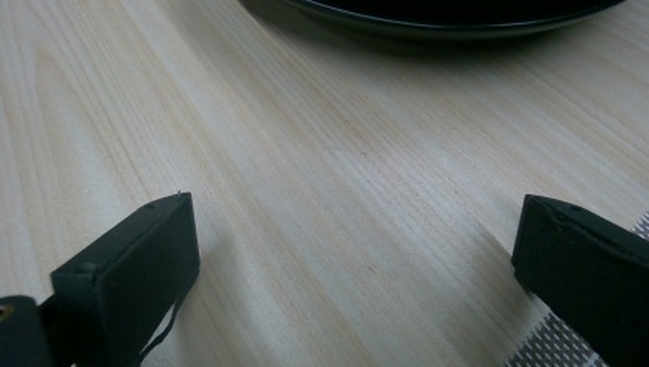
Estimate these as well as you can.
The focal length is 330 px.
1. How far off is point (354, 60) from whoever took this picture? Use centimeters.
Roughly 14 cm.
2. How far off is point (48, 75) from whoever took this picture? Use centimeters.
Roughly 13 cm.
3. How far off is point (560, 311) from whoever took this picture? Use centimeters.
Roughly 7 cm.
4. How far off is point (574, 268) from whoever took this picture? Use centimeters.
Roughly 7 cm.
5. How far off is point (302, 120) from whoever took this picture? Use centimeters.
Roughly 12 cm.
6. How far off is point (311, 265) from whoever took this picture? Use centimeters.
Roughly 10 cm.
